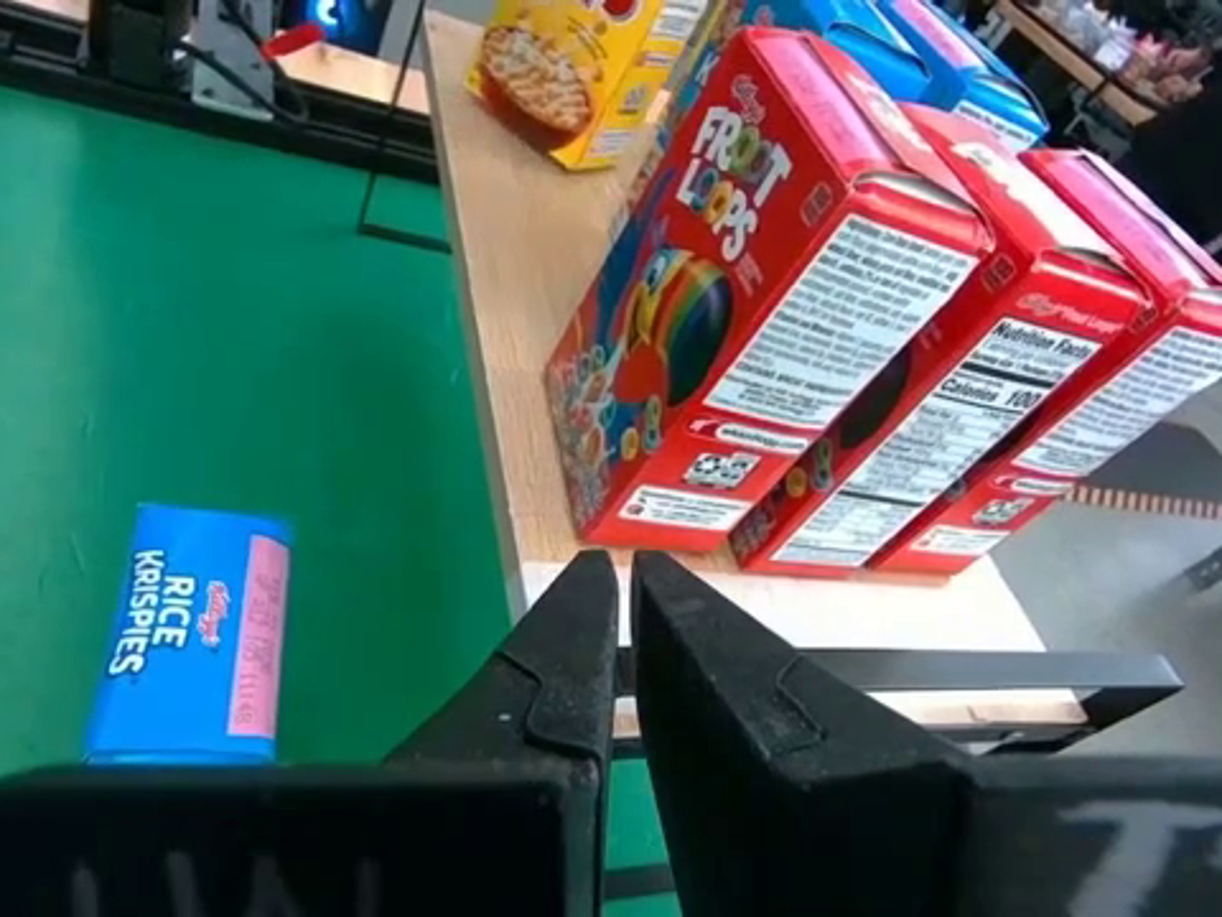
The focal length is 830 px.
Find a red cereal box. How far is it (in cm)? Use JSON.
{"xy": [1202, 329], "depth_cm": 20.6}
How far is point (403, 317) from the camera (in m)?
0.499
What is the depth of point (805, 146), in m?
0.170
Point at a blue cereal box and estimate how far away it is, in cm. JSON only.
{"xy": [194, 648], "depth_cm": 19.6}
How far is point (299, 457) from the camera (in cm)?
40.1
